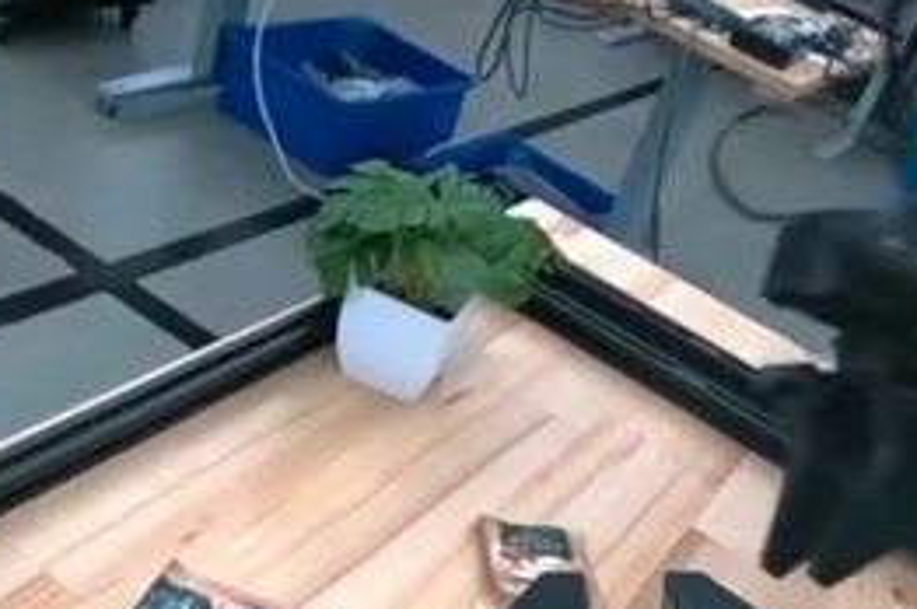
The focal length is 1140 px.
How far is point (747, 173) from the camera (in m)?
3.826
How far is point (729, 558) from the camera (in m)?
0.675
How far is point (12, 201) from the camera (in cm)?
232.9
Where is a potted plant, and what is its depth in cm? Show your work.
Location: (418, 246)
Edges: (341, 322), (486, 190)
Span in pixels = √((486 - 341)² + (322 - 190)²) = 196 px
Actual span ≈ 11.3 cm
Distance = focal length · actual span / span in pixels = 1140 · 11.3 / 196 = 65.7 cm
